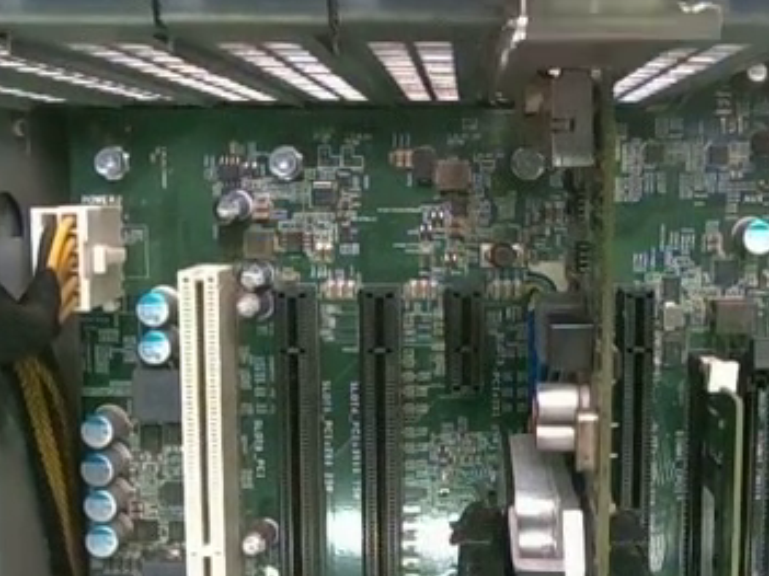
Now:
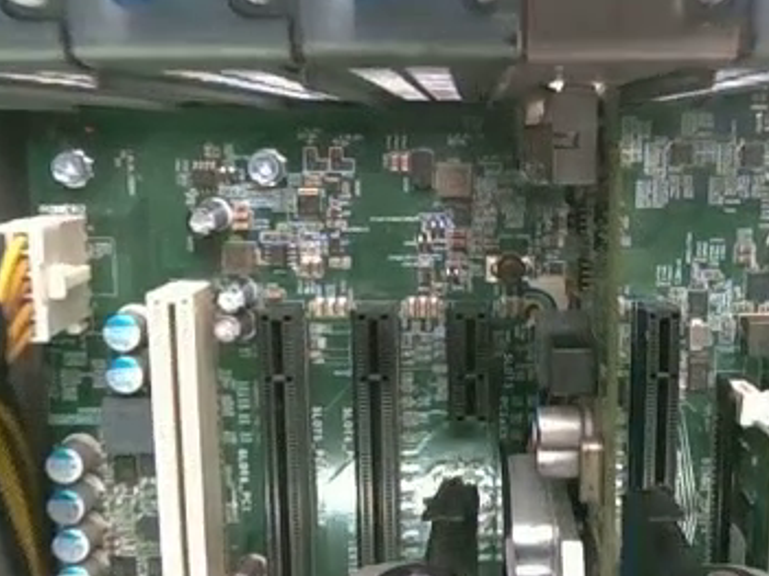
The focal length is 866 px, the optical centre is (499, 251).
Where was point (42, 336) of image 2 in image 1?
[85, 306]
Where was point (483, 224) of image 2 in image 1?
[478, 215]
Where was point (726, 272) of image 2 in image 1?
[695, 260]
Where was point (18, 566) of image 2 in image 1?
[51, 525]
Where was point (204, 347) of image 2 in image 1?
[227, 323]
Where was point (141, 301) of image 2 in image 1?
[171, 280]
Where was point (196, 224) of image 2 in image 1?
[222, 210]
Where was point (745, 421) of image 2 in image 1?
[713, 388]
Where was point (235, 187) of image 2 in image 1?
[256, 181]
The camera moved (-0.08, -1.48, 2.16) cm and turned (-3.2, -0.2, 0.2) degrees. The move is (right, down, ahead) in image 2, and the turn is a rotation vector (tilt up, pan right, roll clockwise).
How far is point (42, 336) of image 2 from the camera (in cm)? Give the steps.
Match in image 1: (85, 306)
Lens distortion: small
Corrected for the turn = (85, 306) rotated by (3.2, 0.2, -0.2) degrees = (90, 259)
Disparity in y = 259 - 336 = -77 px
Pixels from centre = 259 - 251 = 8 px
Depth = (focal length * move down - pixels from centre * move ahead) / disparity = (866 * (-1.48) - 8 * 2.16) / (-77) = (-1281.68 - 17.28) / (-77) = -1298.96 / (-77) = 16.9 cm
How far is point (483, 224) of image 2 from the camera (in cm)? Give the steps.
Match in image 1: (478, 215)
Lens distortion: small
Corrected for the turn = (478, 215) rotated by (3.2, 0.2, -0.2) degrees = (481, 166)
Disparity in y = 166 - 224 = -58 px
Pixels from centre = 166 - 251 = -85 px
Depth = (focal length * move down - pixels from centre * move ahead) / disparity = (866 * (-1.48) - (-85) * 2.16) / (-58) = (-1281.68 - (-183.6)) / (-58) = -1098.08 / (-58) = 18.9 cm
